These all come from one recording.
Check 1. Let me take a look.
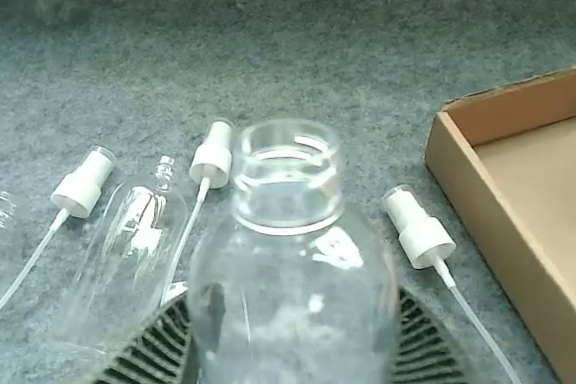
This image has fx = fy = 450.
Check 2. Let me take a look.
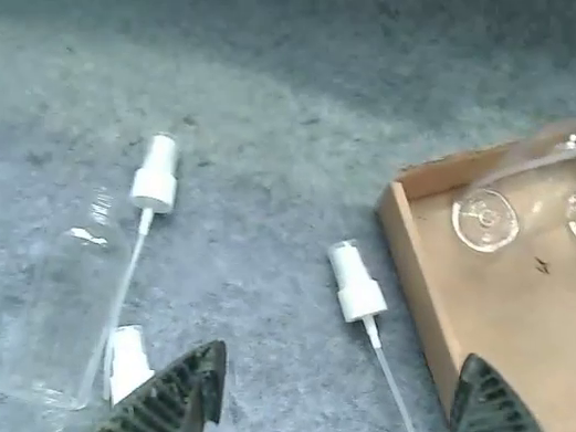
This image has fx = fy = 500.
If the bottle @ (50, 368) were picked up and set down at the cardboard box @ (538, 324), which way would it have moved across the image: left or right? Right.
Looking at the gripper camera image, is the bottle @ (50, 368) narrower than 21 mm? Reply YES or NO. NO.
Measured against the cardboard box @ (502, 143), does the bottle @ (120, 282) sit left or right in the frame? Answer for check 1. Left.
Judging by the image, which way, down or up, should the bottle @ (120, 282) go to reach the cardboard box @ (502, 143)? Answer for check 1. Up.
